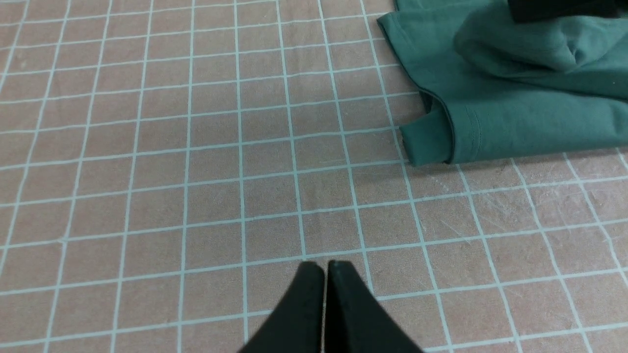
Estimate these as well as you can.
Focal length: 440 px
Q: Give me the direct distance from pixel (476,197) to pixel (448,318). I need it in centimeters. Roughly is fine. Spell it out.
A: Eleven centimetres.
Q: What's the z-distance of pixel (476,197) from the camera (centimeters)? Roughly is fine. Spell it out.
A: Thirty-seven centimetres.
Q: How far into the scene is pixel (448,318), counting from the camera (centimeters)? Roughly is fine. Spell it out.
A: Thirty-two centimetres.
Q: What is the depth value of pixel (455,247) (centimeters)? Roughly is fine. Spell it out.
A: Thirty-five centimetres.
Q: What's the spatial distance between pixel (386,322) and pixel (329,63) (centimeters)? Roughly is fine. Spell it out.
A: Forty centimetres.
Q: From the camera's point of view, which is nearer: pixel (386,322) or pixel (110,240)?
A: Pixel (386,322).
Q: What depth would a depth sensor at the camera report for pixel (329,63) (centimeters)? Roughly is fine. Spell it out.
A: Forty-six centimetres.
